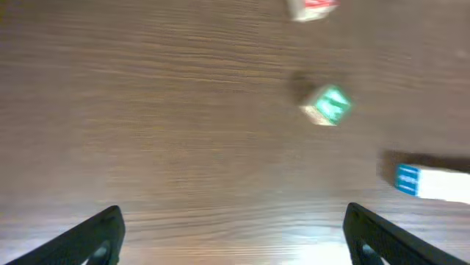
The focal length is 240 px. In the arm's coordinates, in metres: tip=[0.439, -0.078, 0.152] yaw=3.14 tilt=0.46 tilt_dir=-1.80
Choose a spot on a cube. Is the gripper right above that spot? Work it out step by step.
Cube: pixel (327, 105)
Where the gripper would land: (218, 163)
Gap right in the picture: about 0.105 m
Gap up in the picture: about 0.061 m
Picture right, in the arm's axes = (cos(yaw), sin(yaw)) = (cos(3.14), sin(3.14)) = (-1.000, 0.002)
Picture up, in the arm's axes = (-sin(yaw), cos(yaw)) = (-0.002, -1.000)
Move = gap right * picture right + gap up * picture up = 0.105 * (-1.000, 0.002) + 0.061 * (-0.002, -1.000) = (-0.105, -0.061) m
Goal = tip + move = (0.439, -0.078) + (-0.105, -0.061) = (0.334, -0.139) m
Length of the move = sqrt((-0.105)^2 + (-0.061)^2) = 0.121 m
Lined up (within 0.02 m)? 0.121 >= 0.02, so no
